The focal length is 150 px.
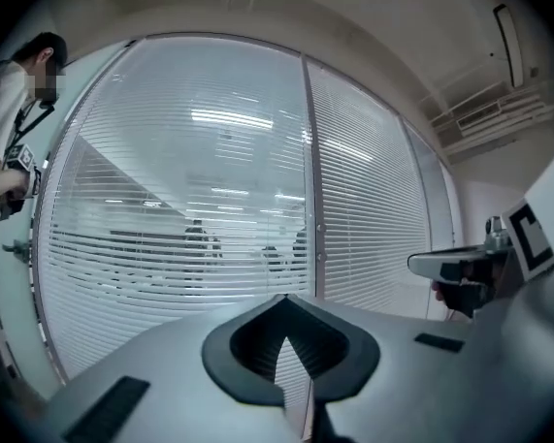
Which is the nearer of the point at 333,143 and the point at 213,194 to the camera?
the point at 213,194

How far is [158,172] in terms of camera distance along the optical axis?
1.174 ft

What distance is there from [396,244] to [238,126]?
2.856 ft

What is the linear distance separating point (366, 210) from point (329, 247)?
25.6cm

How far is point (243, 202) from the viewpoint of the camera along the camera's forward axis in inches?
16.73

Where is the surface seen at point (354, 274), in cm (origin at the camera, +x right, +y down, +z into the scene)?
(29.4, 20.2, 49.3)

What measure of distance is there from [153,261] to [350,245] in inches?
24.98

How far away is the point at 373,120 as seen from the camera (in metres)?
0.738

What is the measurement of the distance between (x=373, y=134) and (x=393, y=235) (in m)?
0.596

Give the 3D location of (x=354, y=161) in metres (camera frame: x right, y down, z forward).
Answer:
(0.349, -0.277, 0.591)

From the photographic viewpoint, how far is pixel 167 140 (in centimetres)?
37.4

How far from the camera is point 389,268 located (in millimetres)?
562

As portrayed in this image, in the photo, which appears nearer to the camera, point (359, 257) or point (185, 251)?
point (185, 251)

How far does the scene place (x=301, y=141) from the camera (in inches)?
20.54

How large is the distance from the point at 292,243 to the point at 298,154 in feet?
1.061

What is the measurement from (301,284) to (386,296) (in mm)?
475

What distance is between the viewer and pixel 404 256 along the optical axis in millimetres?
614

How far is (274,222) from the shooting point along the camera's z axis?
43.8 cm

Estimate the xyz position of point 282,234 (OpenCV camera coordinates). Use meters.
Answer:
(0.017, 0.038, 0.437)

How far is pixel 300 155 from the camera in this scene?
1.672ft

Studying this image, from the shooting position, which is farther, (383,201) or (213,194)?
(383,201)
